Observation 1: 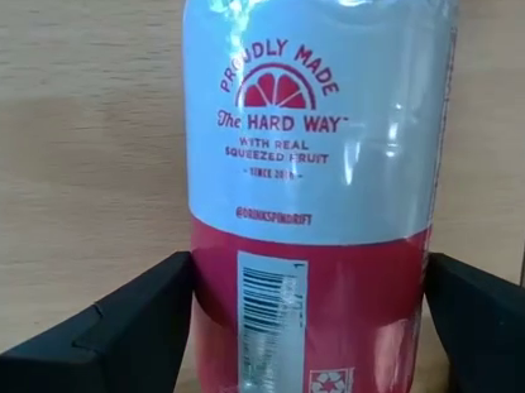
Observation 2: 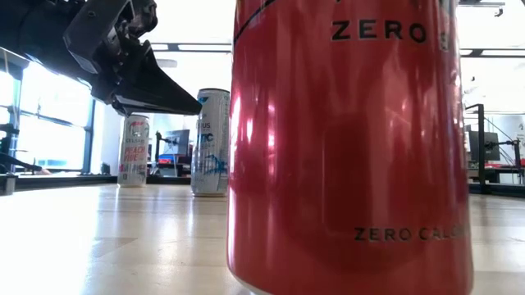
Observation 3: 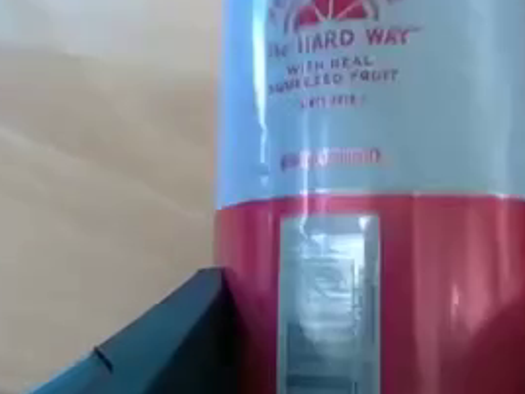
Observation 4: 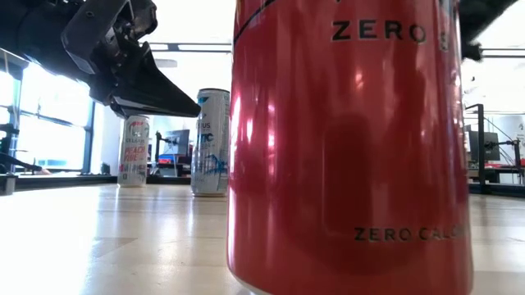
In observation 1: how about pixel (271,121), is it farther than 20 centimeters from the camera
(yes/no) no
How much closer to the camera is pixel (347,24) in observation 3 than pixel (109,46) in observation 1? 3.0 centimeters
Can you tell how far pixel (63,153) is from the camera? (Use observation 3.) about 19.7 centimeters
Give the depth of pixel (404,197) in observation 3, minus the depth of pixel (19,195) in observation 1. -4.1 centimeters
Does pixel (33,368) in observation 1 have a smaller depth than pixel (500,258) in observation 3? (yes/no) yes
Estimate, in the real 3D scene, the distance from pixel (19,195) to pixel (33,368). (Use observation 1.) about 9.4 centimeters
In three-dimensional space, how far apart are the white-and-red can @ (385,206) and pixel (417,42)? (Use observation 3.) about 2.4 centimeters
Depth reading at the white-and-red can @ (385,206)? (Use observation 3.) about 8.3 centimeters
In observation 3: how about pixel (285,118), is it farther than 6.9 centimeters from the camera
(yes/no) yes
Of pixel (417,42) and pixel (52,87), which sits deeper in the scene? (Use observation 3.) pixel (52,87)
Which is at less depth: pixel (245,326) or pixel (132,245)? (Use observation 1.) pixel (245,326)
